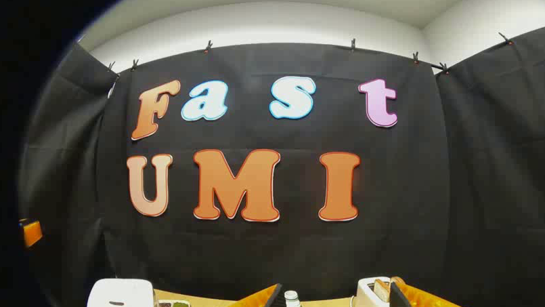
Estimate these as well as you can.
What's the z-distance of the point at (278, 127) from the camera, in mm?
927 millimetres.
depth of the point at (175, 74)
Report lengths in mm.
1051 millimetres.
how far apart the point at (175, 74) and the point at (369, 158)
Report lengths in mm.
1129 millimetres.
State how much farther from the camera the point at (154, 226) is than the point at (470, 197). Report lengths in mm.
229 millimetres.
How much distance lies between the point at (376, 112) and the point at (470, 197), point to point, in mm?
640 millimetres.
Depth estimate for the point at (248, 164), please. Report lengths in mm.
895 millimetres.
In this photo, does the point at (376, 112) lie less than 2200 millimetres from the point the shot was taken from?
Yes.
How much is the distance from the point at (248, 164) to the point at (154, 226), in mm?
570 millimetres.
